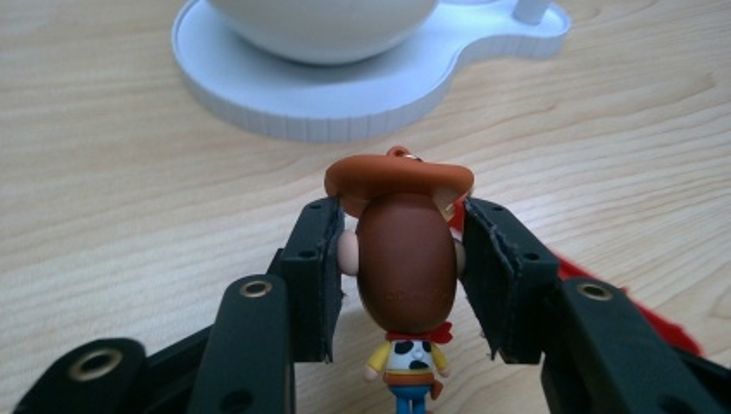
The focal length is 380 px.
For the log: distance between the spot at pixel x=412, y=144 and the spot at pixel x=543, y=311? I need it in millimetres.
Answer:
Approximately 134 millimetres.
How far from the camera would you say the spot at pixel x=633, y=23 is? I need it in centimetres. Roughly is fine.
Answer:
I'd say 29 centimetres.
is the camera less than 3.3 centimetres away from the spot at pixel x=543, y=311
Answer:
No
